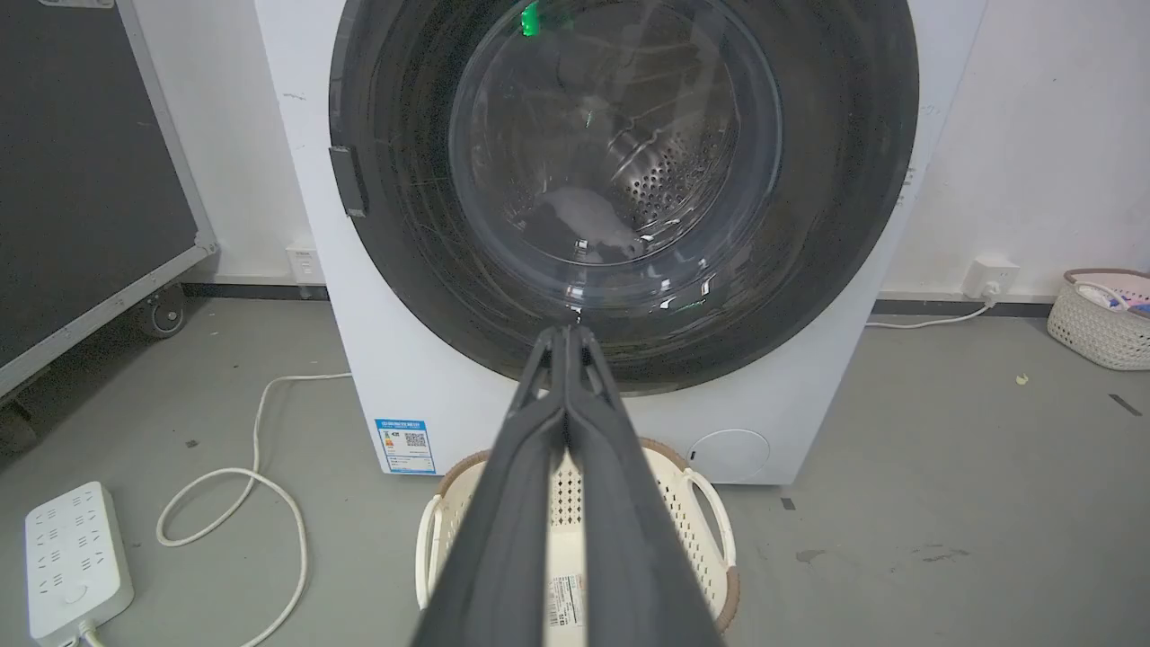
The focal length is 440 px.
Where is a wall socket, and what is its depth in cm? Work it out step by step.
Pixel: (992, 270)
Edge pixels: (981, 299), (1000, 256)
Size in pixels = √((1000 − 981)² + (299 − 256)²) = 47 px
Actual size ≈ 11.1 cm
Depth = focal length × actual size / size in pixels = 440 × 11.1 / 47 = 103.9 cm
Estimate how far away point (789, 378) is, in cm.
53.5
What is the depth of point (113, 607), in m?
0.496
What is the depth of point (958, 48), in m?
0.350
